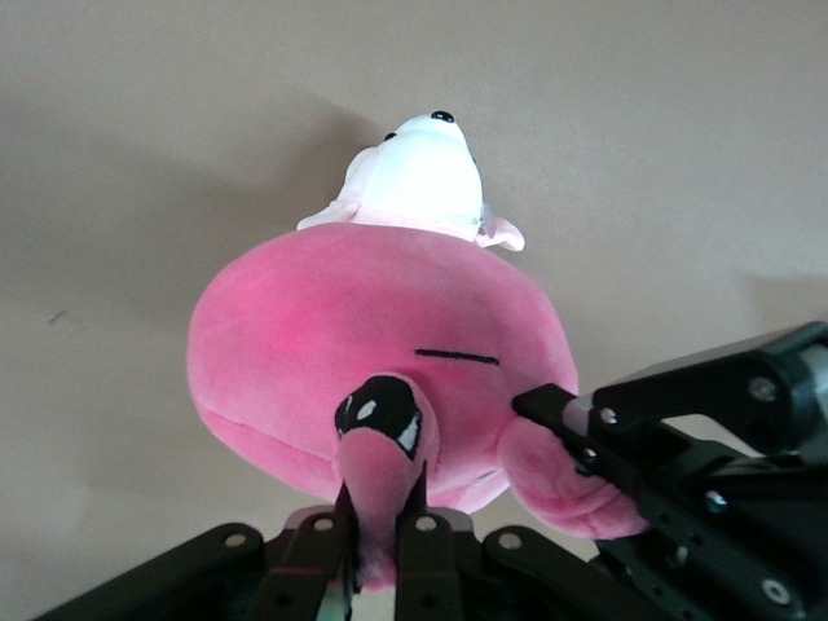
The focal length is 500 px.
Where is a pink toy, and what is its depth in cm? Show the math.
Pixel: (360, 355)
Edge pixels: (262, 467), (564, 339)
Size in the image = sqrt((564 - 262)^2 + (467 - 339)^2) = 328 px
True size ≈ 13.3 cm
Distance from the camera = focal length * true size / size in the image = 500 * 13.3 / 328 = 20.3 cm
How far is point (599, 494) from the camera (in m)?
0.159
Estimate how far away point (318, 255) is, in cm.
20.6
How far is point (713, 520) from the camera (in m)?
0.134
